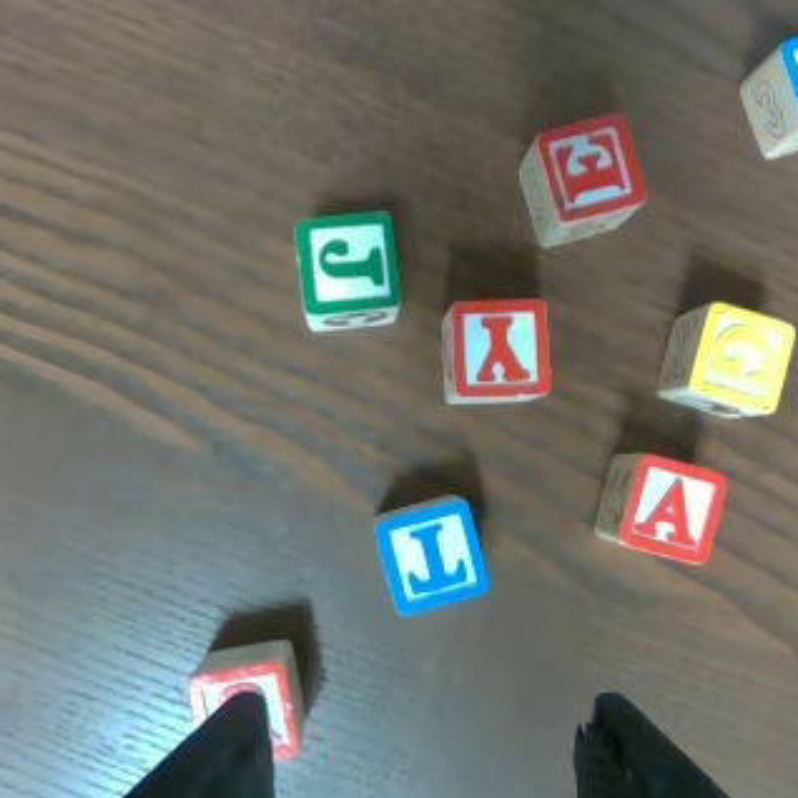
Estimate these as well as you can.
The real width of the yellow block located at (746,342) is roughly 3.0 cm.
